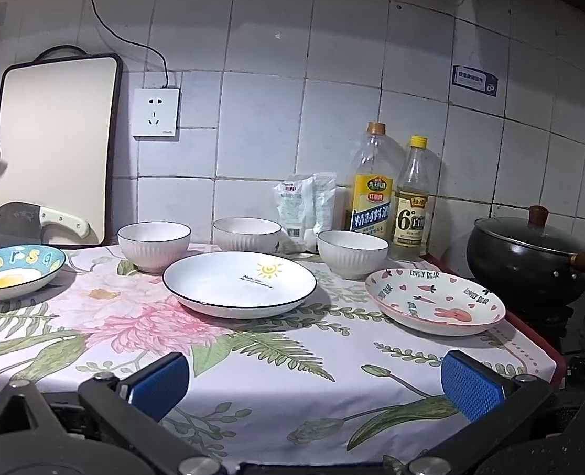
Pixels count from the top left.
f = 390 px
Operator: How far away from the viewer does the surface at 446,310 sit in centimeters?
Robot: ~51.2 cm
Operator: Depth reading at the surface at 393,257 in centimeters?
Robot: ~75.3 cm
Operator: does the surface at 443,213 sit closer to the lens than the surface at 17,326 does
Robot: nope
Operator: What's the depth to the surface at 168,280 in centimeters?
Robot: ~47.6 cm
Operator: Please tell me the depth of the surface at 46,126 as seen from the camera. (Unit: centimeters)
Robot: ~61.6 cm
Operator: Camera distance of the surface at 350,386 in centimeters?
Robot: ~34.9 cm
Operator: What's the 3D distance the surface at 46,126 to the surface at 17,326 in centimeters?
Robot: ~41.8 cm
